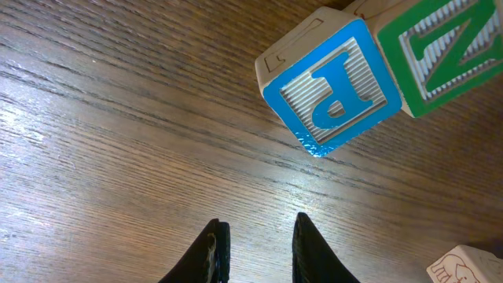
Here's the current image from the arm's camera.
Q: In top-left-origin pixel coordinates, is the y of the plain wooden cube at 468,264 minus the y of the blue-faced cube at 328,90 positive or negative?
A: Positive
Q: Scanning the photo from the right edge inward, does the plain wooden cube at 468,264 show up later than the blue-faced cube at 328,90?
A: No
Q: To widen the gap between the plain wooden cube at 468,264 and the blue-faced cube at 328,90 by nudging only the blue-faced cube at 328,90, which side of the blue-faced cube at 328,90 do you touch, left or right, in the camera's view?
A: Right
Q: Viewing this photo on a small screen that starts at the top and scrolls down, which of the plain wooden cube at 468,264 or the blue-faced cube at 328,90 comes into view last?
A: The plain wooden cube
Q: If the plain wooden cube at 468,264 and the blue-faced cube at 328,90 were towed in a line straight toward the camera, would the plain wooden cube at 468,264 be in front?
A: No
